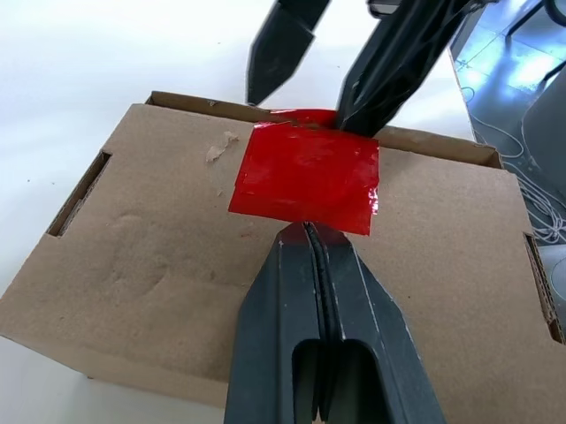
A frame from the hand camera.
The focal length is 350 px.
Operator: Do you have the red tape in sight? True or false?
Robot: True
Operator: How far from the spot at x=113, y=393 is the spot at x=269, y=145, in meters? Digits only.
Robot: 0.102
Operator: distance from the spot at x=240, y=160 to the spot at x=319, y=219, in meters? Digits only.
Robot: 0.034
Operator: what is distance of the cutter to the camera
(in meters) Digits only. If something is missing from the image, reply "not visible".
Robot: not visible
